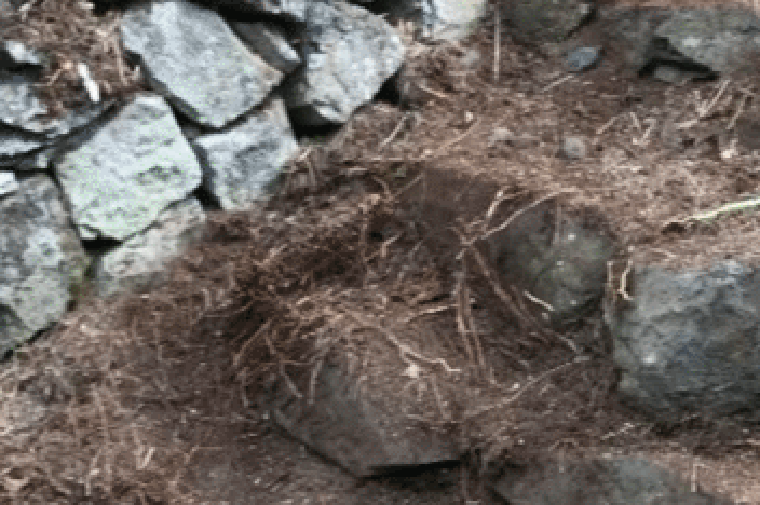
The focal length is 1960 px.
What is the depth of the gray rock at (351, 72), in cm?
401.6
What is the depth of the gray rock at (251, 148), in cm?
388.7
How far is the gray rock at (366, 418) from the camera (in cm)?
340.8
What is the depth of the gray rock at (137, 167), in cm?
372.3
